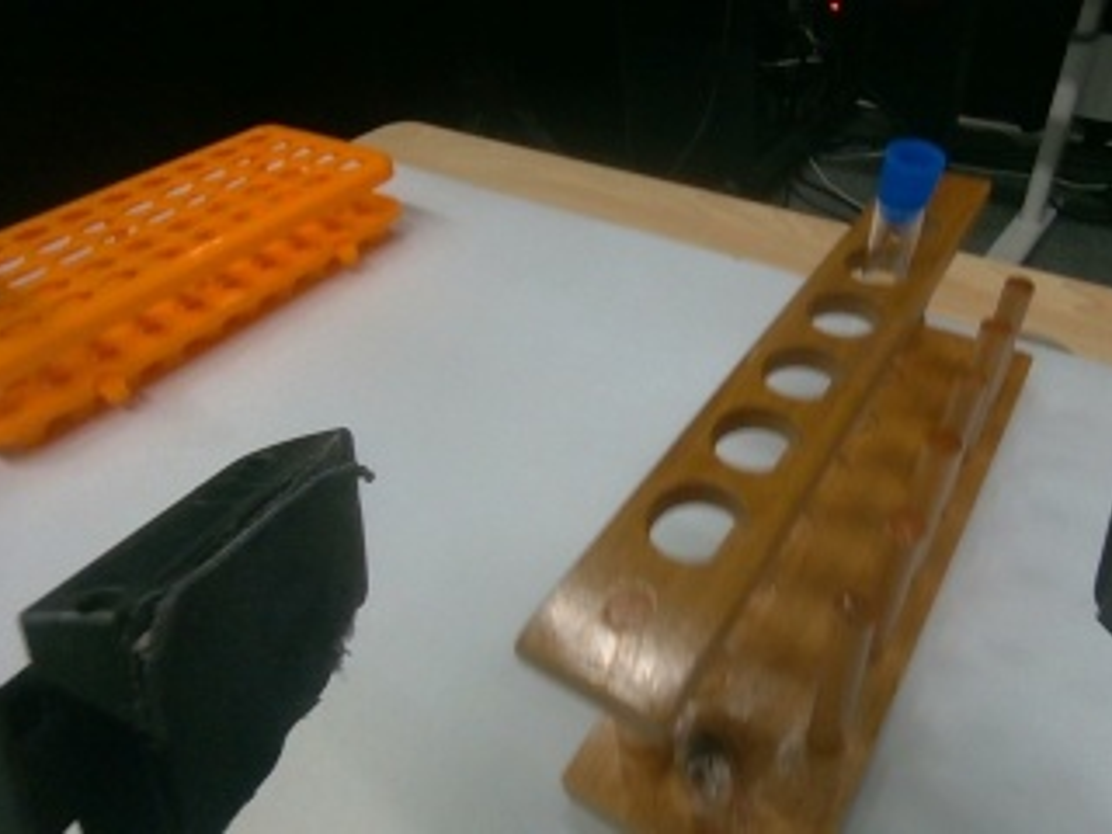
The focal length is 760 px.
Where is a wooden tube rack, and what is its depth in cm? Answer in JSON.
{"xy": [867, 477], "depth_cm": 26.8}
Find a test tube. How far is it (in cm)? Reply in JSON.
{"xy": [912, 172], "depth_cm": 20.5}
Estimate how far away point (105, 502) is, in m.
0.306
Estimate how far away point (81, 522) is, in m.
0.298
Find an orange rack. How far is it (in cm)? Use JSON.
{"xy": [78, 304], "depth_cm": 33.9}
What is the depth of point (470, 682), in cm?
23.5
